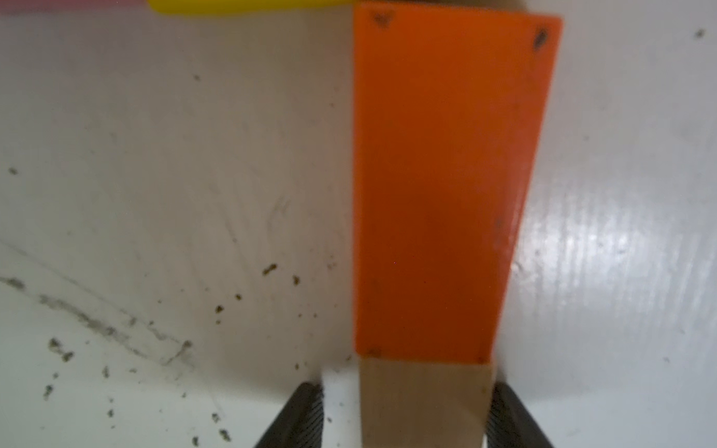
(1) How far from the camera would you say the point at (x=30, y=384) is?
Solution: about 11.6 cm
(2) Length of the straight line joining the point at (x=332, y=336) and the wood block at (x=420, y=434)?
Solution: about 3.0 cm
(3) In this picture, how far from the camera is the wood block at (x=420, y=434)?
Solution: about 8.0 cm
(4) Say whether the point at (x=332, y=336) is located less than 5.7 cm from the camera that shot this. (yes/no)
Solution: no
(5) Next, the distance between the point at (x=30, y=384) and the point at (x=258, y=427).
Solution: about 6.6 cm
